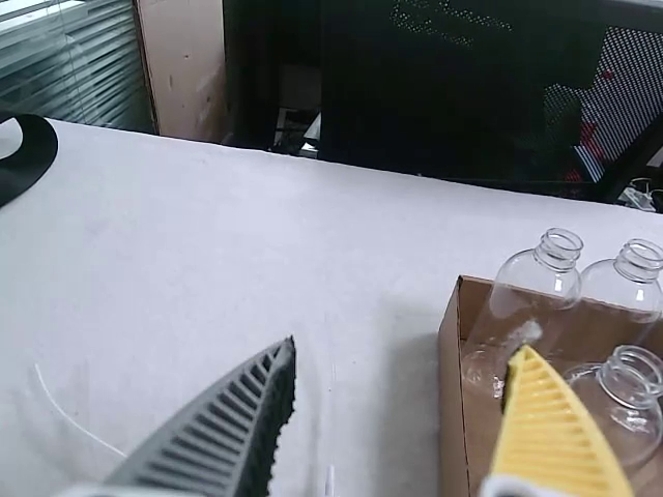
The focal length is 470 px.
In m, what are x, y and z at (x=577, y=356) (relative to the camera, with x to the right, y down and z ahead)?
(0.177, 0.075, 0.338)

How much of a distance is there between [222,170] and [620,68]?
52.7cm

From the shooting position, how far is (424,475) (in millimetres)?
288

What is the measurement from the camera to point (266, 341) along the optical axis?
1.177ft

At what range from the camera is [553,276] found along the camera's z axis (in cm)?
28.9

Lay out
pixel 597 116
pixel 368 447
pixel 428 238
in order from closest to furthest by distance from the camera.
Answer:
pixel 368 447
pixel 428 238
pixel 597 116

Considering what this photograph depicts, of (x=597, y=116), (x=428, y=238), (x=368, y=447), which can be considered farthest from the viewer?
(x=597, y=116)

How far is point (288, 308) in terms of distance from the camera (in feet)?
1.274

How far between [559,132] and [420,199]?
29.2 cm

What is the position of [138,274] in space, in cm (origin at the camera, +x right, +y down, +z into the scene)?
(-16.6, 2.0, 40.4)

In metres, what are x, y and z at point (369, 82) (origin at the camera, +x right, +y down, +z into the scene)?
(0.054, -0.239, 0.660)

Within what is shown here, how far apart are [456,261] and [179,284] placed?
0.840 feet

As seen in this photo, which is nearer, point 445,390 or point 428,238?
point 445,390

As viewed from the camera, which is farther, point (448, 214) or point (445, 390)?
point (448, 214)

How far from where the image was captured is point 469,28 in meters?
0.586

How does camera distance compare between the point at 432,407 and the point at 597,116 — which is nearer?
the point at 432,407

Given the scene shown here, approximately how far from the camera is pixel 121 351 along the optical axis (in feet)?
1.117

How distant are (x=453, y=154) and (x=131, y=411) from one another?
571 millimetres

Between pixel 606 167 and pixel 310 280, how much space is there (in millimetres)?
548

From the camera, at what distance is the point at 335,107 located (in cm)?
69.2

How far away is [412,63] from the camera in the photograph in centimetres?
62.8

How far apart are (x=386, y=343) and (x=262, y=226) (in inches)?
7.18

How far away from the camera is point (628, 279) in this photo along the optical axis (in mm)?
293
